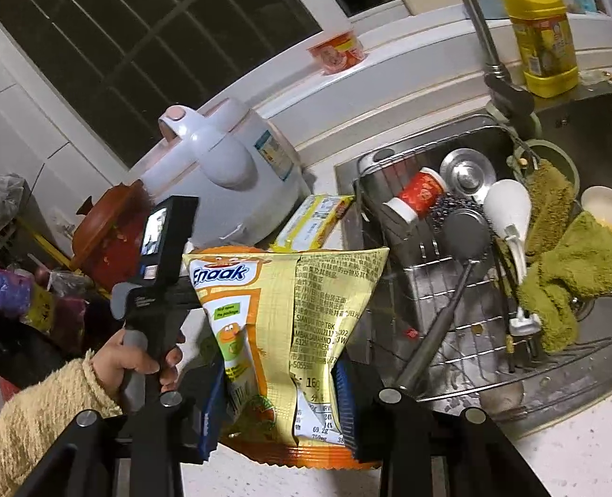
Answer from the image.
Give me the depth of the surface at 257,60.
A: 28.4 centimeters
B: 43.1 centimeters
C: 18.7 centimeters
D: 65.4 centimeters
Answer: D
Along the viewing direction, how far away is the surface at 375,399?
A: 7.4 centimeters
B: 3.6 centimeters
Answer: A
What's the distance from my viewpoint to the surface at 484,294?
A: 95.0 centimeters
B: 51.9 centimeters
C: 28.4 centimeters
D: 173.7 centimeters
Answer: C
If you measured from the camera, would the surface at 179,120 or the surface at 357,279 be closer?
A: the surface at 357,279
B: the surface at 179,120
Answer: A
